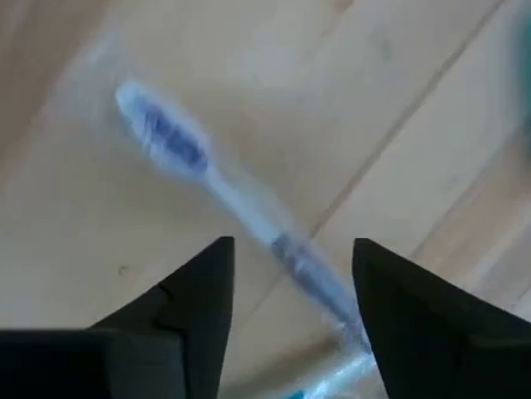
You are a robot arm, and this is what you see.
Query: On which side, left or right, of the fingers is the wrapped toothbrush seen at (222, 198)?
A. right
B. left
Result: B.
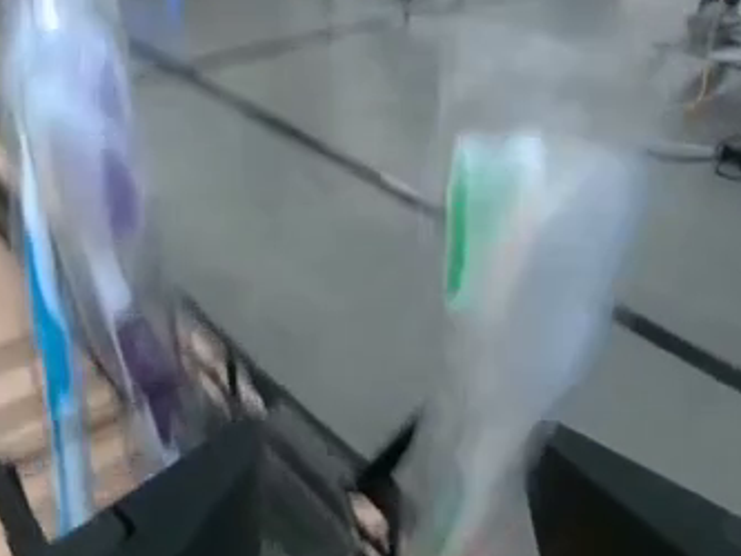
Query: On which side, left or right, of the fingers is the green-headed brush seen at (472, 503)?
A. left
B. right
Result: B.
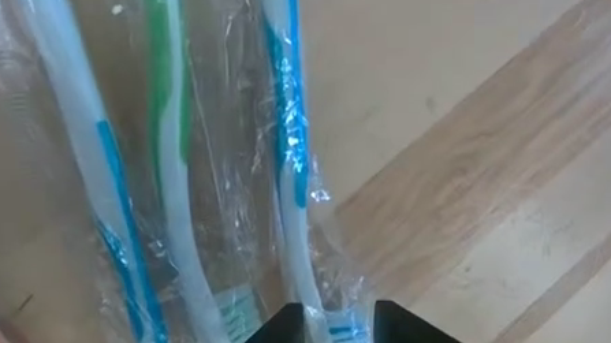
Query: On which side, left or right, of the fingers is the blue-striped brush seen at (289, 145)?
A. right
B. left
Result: B.
